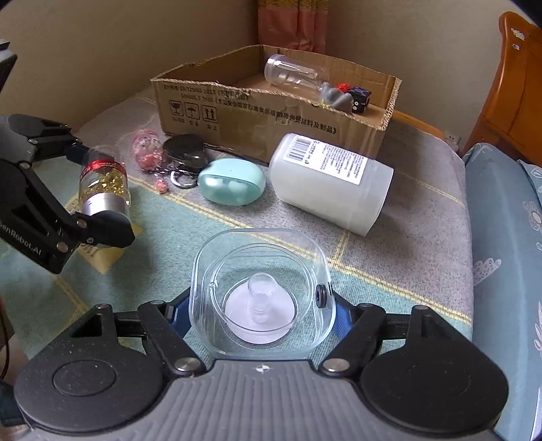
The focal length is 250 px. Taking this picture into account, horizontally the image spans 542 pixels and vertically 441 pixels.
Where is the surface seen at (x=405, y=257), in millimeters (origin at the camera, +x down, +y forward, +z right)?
(21, 187, 121)

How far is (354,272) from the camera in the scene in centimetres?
17.9

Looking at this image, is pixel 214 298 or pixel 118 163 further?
pixel 118 163

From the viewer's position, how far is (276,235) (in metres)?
0.176

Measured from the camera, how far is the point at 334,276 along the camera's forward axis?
17.5 cm

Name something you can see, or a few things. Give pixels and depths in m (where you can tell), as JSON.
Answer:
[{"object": "white bottle", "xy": [330, 180], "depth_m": 0.158}, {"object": "clear square container", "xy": [259, 292]}, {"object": "mint case", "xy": [232, 187], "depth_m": 0.204}]

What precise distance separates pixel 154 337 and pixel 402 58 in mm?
1158

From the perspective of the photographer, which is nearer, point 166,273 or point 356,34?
point 166,273

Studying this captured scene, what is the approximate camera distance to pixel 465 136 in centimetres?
79.2

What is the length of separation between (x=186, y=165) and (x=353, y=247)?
6.47 inches

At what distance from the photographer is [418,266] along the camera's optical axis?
18.2 centimetres

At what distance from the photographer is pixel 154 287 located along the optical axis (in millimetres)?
167

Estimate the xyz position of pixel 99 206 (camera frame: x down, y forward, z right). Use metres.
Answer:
(-0.018, 0.145, -0.110)

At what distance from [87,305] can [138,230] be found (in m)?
0.078

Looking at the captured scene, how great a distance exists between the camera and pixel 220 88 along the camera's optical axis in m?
0.201

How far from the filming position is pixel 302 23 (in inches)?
23.07

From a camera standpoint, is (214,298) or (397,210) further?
(397,210)

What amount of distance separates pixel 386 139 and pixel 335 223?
199 mm
